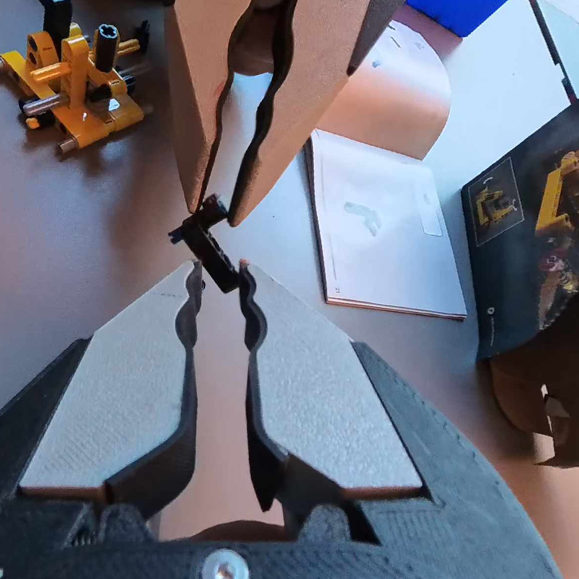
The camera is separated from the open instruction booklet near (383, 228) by 258 mm.
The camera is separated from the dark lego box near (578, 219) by 237 mm.
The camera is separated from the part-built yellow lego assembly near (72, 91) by 164 mm.
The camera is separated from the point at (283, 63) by 139 mm.
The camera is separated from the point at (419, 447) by 75 mm.
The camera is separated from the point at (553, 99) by 487 mm.
